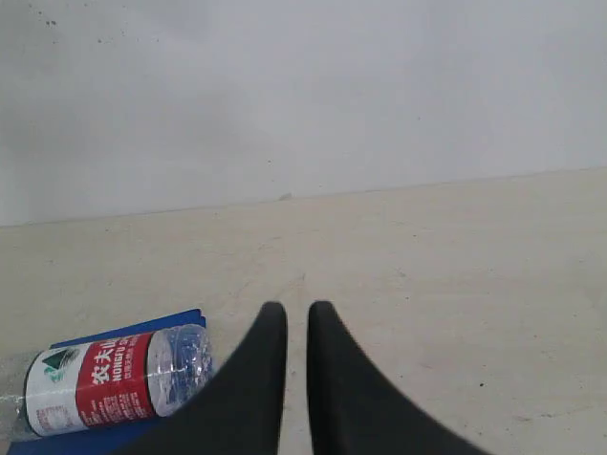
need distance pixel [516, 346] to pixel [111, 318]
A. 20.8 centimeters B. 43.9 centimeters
B.
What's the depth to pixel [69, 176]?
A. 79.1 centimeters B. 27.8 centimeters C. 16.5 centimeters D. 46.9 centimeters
A.
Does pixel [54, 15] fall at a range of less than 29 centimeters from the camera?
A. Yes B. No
B.
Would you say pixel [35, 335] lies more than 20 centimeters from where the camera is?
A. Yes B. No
A.
